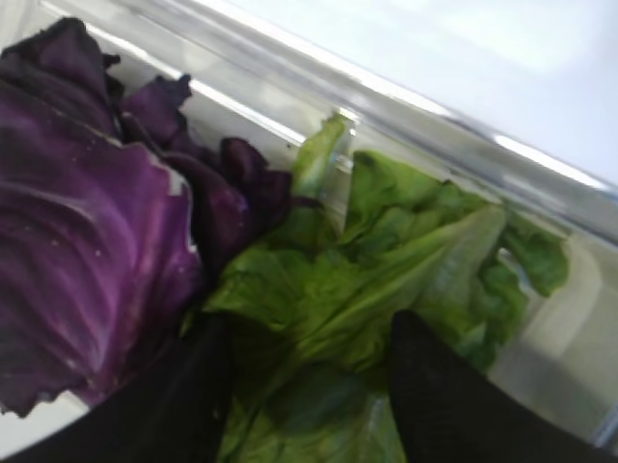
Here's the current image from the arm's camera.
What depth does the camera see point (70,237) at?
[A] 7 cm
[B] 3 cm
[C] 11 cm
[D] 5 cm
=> C
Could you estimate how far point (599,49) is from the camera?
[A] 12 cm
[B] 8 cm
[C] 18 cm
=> A
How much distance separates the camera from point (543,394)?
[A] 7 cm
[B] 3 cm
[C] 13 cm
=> C
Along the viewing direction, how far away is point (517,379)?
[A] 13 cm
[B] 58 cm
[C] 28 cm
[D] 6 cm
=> A
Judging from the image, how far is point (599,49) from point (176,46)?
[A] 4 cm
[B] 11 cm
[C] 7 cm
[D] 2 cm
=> B
